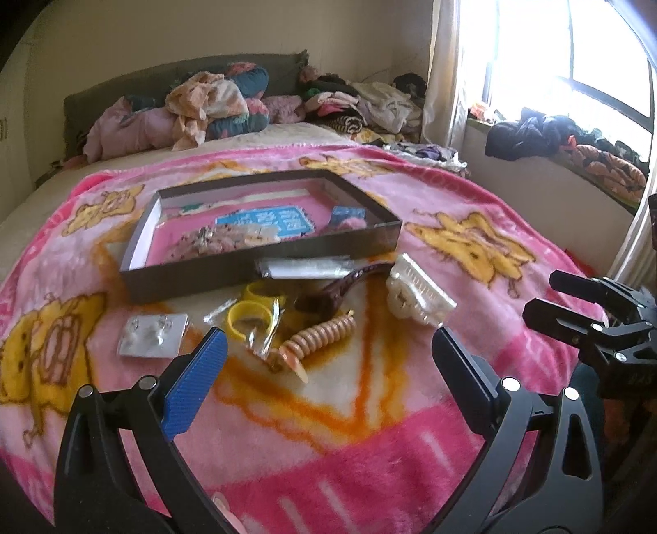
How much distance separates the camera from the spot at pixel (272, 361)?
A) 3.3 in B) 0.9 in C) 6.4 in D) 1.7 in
C) 6.4 in
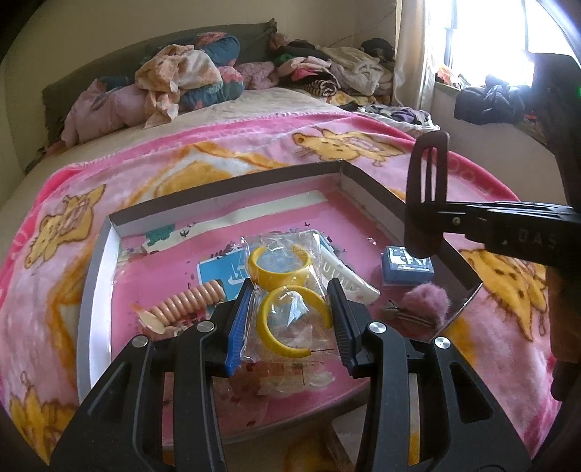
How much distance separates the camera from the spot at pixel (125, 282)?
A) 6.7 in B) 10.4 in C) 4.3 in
A) 6.7 in
